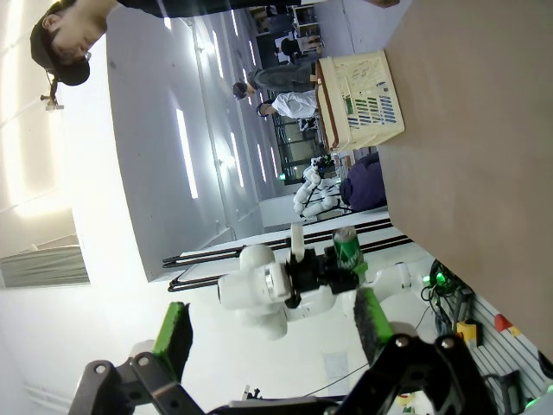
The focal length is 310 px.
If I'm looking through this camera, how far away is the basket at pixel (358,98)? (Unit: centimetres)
82.3 cm
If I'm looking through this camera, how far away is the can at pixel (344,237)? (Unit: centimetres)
62.9 cm
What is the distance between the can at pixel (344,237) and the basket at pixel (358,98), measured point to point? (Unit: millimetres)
432 mm
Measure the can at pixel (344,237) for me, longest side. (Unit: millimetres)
91 mm
